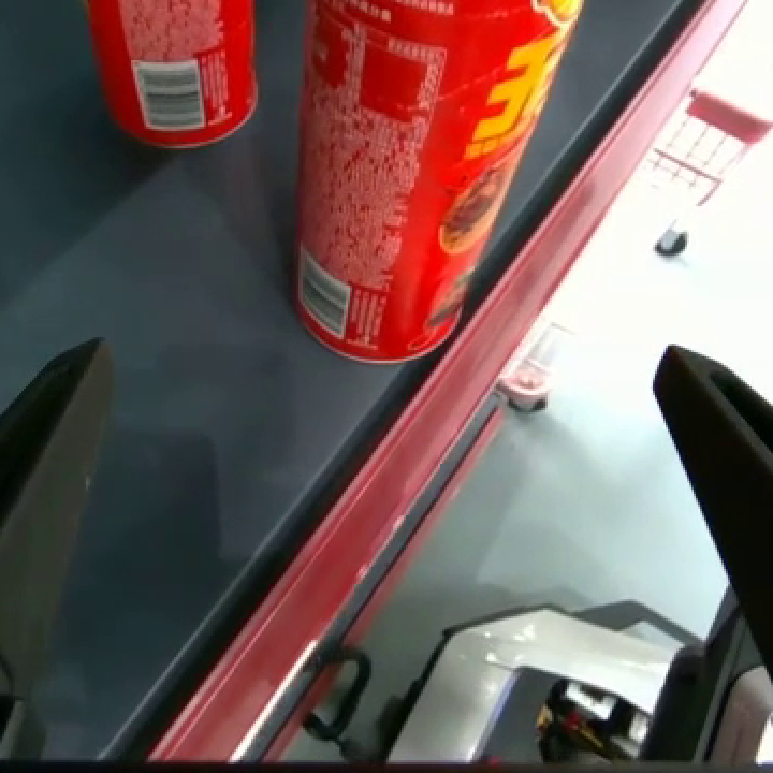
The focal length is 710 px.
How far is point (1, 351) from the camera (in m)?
0.259
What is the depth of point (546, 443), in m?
1.313
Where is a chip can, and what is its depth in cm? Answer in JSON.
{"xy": [172, 44], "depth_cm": 25.5}
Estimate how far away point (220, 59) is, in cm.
27.0
